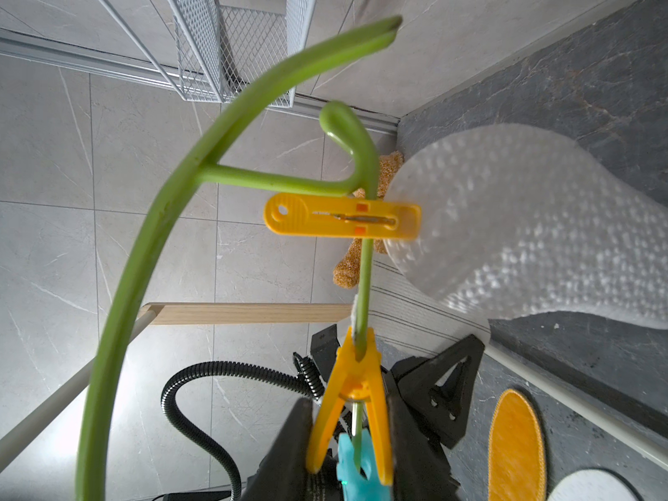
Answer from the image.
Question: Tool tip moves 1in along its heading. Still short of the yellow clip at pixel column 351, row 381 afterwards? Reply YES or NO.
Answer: NO

